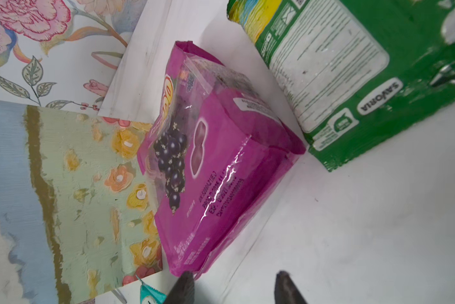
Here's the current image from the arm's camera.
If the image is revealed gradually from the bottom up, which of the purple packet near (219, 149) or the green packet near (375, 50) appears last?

The green packet

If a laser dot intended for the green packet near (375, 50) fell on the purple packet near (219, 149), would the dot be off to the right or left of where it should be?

Left

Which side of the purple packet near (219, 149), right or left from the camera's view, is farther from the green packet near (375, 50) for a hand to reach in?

Left

